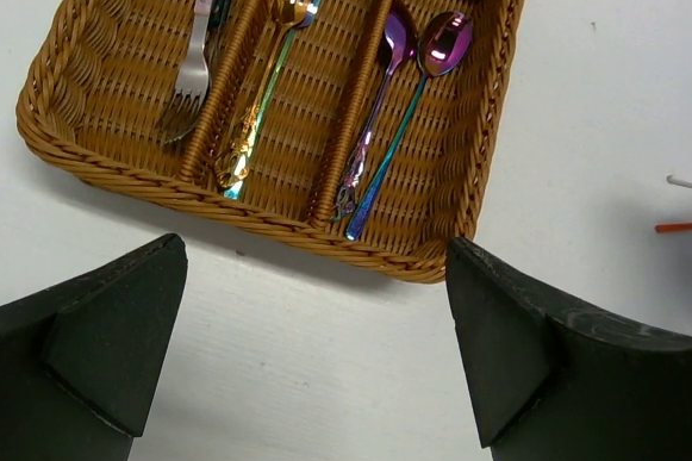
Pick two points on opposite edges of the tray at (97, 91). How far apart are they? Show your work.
Physical size ~ 30.0 cm
Edges: (60, 6), (502, 98)
Size in the image = sqrt((502 - 60)**2 + (98 - 6)**2) = 451 px
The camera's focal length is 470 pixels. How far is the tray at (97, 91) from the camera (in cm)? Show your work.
Distance from the camera = focal length * physical size / size in the image = 470 * 30.0 / 451 = 31.3 cm
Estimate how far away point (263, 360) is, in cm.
32.7
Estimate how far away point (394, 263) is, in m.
0.30
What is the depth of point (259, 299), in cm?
33.3
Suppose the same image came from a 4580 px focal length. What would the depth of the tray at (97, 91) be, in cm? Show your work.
Distance from the camera = focal length * physical size / size in the image = 4580 * 30.0 / 451 = 304.7 cm
